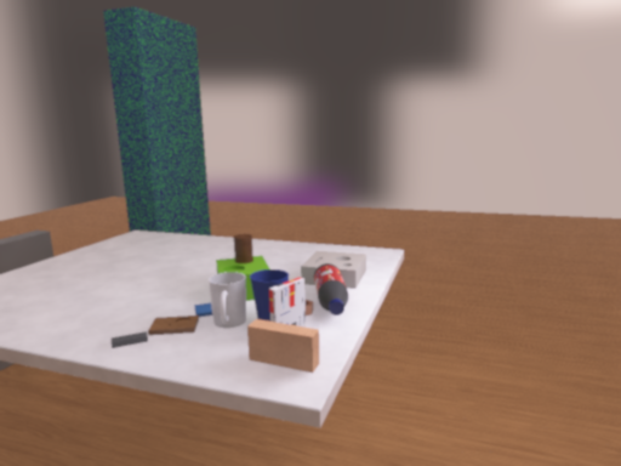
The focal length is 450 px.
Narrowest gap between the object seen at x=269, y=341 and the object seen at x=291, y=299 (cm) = 4.3
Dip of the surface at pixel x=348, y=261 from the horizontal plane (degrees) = 4
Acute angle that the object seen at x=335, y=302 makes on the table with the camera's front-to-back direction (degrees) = 3
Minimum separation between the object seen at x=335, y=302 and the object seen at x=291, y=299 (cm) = 4.9
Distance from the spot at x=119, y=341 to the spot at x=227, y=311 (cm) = 19.7
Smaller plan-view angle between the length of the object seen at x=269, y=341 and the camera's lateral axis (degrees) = 22
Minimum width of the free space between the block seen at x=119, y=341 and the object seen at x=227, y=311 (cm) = 12.5
